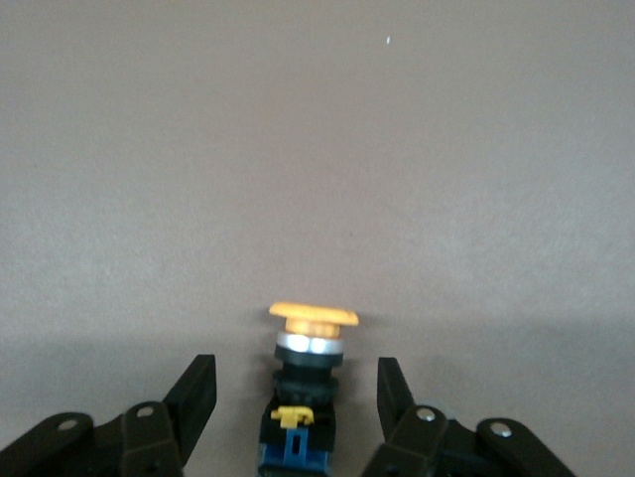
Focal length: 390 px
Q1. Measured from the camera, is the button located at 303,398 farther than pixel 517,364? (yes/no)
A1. no

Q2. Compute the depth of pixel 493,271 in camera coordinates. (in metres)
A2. 0.187 metres

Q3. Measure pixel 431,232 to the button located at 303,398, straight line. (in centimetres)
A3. 10.0 centimetres

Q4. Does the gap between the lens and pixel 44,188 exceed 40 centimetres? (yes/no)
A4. no

